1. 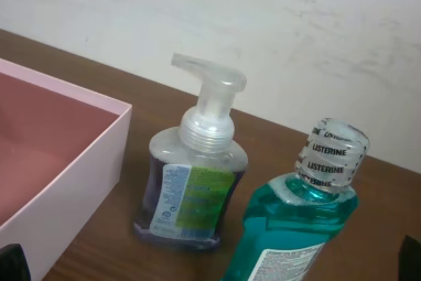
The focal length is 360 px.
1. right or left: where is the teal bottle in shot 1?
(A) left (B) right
B
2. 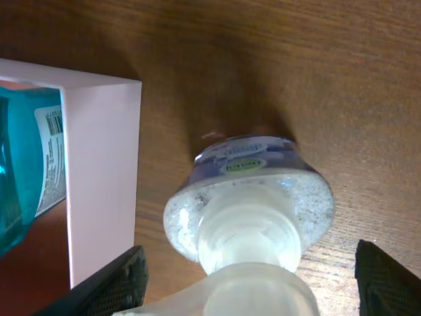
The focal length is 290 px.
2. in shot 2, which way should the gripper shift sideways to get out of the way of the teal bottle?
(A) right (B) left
A
